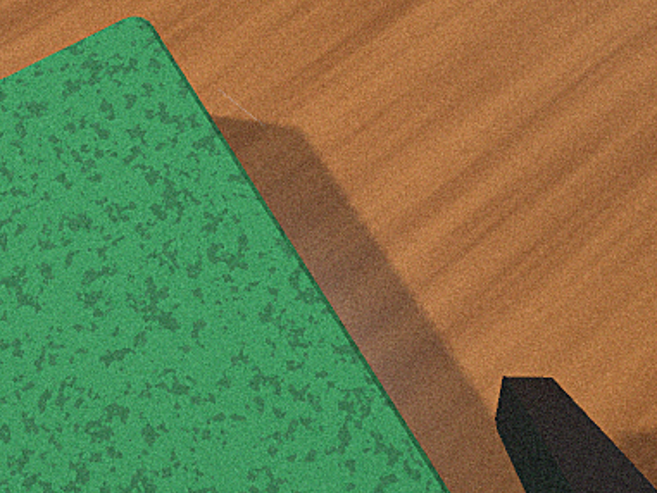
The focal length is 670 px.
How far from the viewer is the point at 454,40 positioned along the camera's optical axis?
16.3 centimetres

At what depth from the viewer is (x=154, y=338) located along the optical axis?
0.325 feet

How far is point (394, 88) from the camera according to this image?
15.7 cm

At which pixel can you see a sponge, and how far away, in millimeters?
(109, 383), 97 millimeters

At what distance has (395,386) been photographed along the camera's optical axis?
0.460ft

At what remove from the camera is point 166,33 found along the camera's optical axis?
0.500ft

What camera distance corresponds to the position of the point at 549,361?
5.76 inches

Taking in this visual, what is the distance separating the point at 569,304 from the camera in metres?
0.15

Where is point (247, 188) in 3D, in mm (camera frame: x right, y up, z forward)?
(-13, 9, 107)

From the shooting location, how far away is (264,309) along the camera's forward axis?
0.10 meters

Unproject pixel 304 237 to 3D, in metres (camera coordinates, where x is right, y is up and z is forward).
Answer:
(-0.005, 0.002, 0.145)
